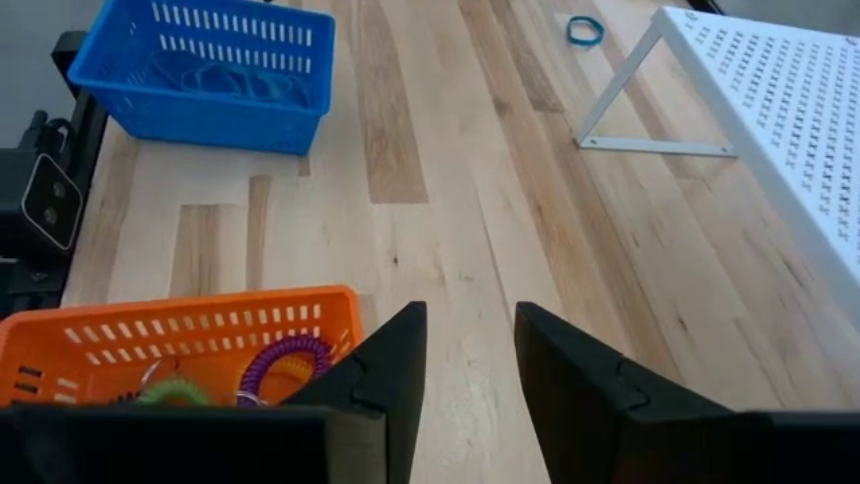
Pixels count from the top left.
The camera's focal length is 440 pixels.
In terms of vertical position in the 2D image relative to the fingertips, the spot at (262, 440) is further down.
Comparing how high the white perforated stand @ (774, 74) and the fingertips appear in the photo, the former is higher.
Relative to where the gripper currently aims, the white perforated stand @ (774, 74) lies 22.9cm to the right and 6.0cm up.
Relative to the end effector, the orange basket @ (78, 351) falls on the left.
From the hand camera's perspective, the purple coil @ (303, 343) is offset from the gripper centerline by 8.3cm down.
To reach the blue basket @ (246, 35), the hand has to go left.
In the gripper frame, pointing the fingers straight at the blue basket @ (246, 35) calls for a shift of 16.1cm to the left and 9.0cm up.
